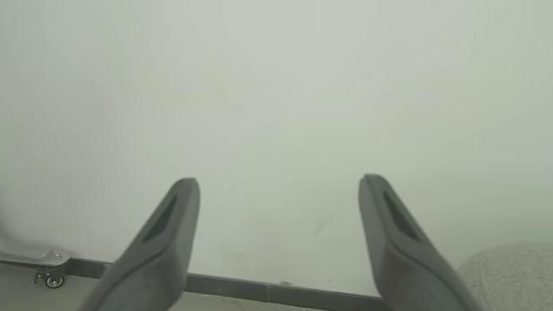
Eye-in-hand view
Query: Quick one: the spot at 406,278 nearer the lens than the spot at 11,94?
Result: yes
Query: From where this photo was taken, how far away is the spot at 254,271? Tell me briefly.
Result: Somewhere near 80.2 cm.
Query: Checking: how far is the spot at 348,195 from my camera right now? Answer in a sentence.
Result: The camera is 69.7 cm from the spot at 348,195.
Query: The spot at 476,175 — depth? Answer in a sentence.
Result: It's 63.9 cm away.
Query: Can you tell how far the spot at 406,68 is from the camera? Tell me briefly.
Result: About 60.8 cm from the camera.
Query: Report the depth value at the spot at 377,154. Answer in a sentence.
Result: It's roughly 66.2 cm from the lens.
